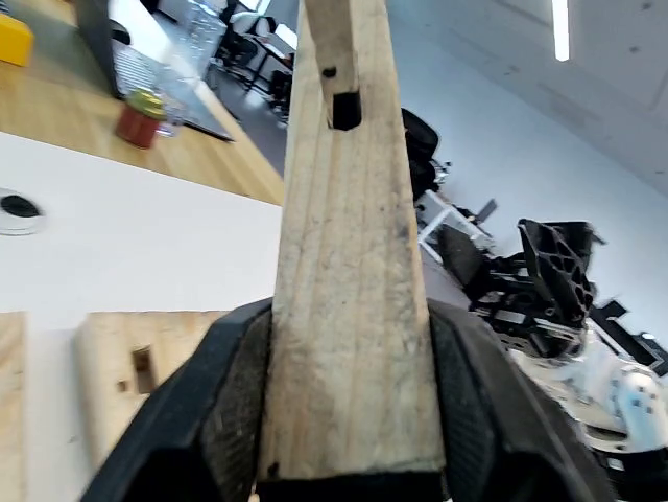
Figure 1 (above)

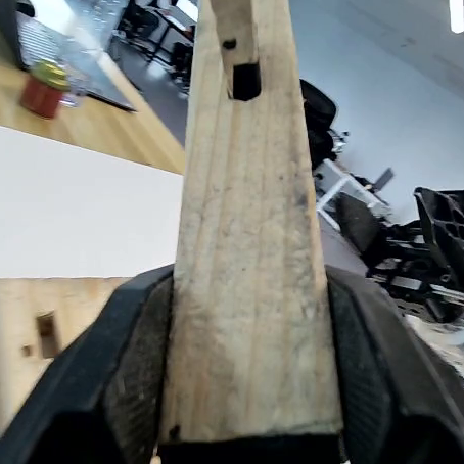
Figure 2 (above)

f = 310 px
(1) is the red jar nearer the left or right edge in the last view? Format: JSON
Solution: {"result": "left"}
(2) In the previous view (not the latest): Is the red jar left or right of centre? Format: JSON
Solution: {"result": "left"}
